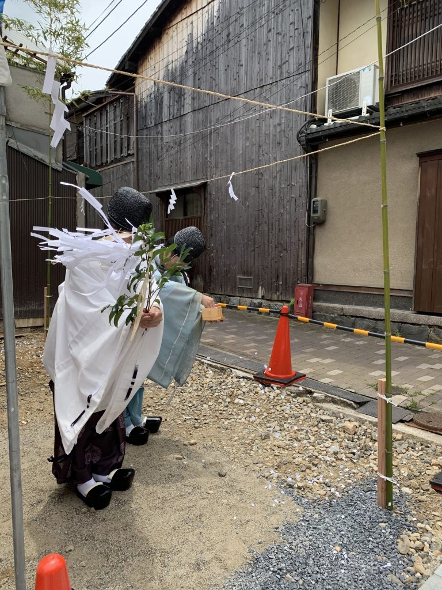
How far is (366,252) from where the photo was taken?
317 inches

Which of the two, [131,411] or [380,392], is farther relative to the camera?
[131,411]

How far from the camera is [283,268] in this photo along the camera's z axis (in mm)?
9453

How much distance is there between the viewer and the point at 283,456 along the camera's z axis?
3.38 meters

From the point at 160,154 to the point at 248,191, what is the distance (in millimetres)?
4048

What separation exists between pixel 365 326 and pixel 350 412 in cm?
417

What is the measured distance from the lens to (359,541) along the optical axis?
234 cm

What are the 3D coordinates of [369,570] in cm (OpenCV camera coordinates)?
(75, 140, 213)

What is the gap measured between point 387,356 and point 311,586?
4.39ft

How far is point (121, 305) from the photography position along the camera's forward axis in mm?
2252

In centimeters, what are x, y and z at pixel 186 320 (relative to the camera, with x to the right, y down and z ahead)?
(-28, 20, 334)

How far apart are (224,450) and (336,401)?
5.07 ft

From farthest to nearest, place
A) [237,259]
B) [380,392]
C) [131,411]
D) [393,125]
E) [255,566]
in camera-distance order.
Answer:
[237,259] → [393,125] → [131,411] → [380,392] → [255,566]

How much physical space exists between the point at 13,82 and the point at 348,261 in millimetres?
7153

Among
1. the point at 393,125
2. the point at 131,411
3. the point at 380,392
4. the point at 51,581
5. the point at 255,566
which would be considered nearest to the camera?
the point at 51,581

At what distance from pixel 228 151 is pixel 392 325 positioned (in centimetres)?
590

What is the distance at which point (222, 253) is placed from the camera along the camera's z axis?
1092 centimetres

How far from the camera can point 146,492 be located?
283 cm

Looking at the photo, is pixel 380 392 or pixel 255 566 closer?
pixel 255 566

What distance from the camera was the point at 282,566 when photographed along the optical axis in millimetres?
2154

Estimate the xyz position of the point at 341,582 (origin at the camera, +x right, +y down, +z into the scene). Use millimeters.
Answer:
(591, 1410, 2053)

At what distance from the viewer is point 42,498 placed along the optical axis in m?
2.75

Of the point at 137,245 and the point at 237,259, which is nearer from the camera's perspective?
the point at 137,245
